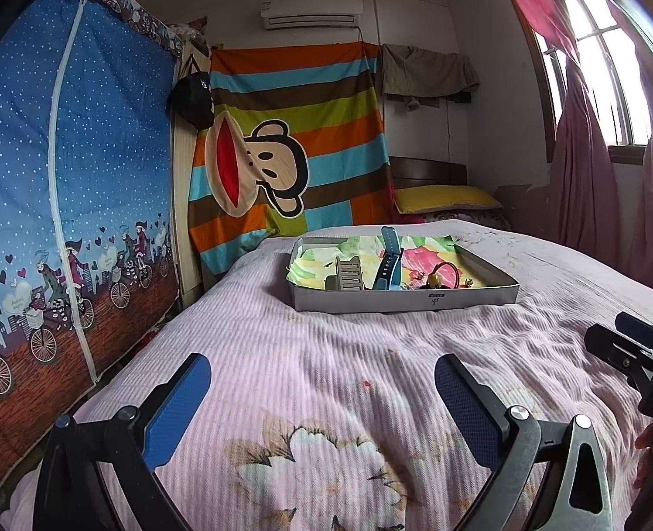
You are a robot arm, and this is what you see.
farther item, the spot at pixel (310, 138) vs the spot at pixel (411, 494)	spot at pixel (310, 138)
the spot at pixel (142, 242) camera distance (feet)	2.8
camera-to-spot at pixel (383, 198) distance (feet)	5.2
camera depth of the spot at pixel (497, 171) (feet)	4.9
